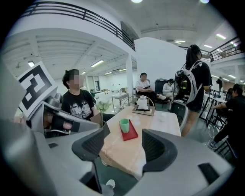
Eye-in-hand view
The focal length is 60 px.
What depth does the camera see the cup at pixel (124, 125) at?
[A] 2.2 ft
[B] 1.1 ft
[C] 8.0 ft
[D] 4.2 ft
B
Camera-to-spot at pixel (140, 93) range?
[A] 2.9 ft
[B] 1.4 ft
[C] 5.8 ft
C
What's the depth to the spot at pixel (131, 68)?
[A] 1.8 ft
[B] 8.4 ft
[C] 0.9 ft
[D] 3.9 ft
B
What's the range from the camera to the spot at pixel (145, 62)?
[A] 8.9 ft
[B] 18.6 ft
A
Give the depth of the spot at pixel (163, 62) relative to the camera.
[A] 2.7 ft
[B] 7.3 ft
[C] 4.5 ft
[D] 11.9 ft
B
